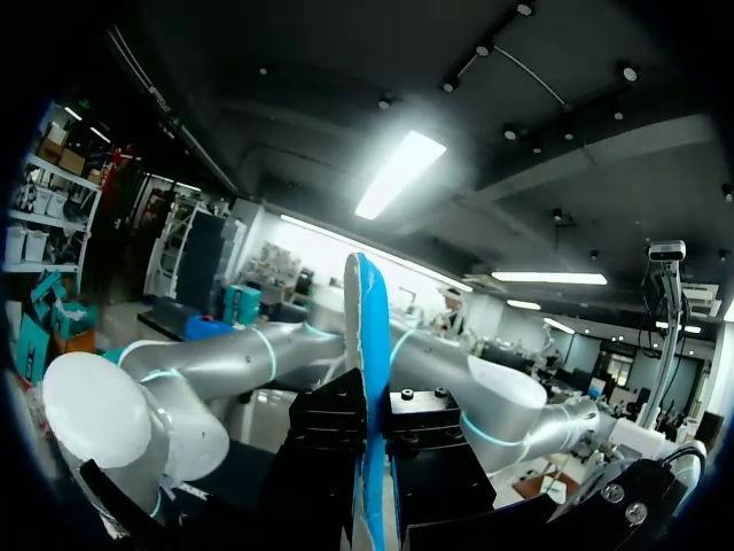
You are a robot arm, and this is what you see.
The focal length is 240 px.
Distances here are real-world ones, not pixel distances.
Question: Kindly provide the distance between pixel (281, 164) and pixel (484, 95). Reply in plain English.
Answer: Straight line: 443 centimetres.

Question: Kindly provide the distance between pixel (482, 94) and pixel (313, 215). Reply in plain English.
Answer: Straight line: 515 centimetres.

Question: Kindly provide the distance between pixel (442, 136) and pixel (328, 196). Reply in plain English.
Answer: Straight line: 400 centimetres.

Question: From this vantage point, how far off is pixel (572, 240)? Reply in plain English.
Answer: 312 centimetres, roughly.

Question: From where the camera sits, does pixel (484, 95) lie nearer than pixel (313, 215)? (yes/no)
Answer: yes

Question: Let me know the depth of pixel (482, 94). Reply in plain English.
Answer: I'd estimate 152 centimetres.

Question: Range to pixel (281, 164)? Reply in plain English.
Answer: That's 457 centimetres.

